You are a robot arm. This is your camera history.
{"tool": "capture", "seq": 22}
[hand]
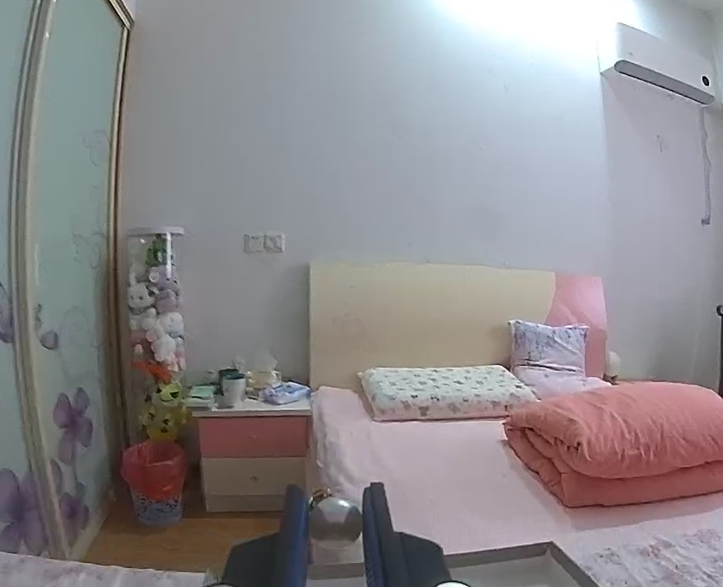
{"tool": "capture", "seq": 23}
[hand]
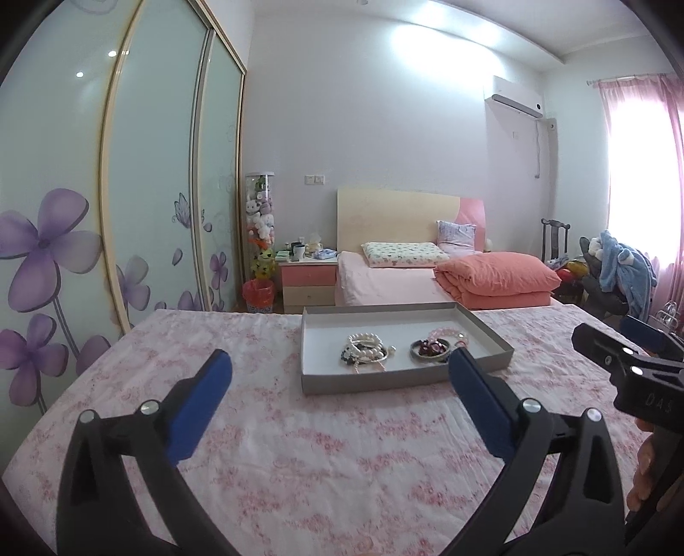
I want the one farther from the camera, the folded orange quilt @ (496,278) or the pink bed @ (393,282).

The pink bed.

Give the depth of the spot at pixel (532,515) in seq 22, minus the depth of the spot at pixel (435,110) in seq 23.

-0.94 m.

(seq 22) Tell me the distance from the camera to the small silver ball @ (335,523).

0.11 m.

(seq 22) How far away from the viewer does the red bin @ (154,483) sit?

1.73 m.

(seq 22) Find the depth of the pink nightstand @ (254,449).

1.89 m.

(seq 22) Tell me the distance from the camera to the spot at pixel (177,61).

2.14 m.

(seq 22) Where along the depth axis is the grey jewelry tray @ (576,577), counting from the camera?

0.37 m.

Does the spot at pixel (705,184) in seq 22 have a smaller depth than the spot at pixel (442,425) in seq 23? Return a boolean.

False

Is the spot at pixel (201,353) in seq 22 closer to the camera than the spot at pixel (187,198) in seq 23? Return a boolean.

False

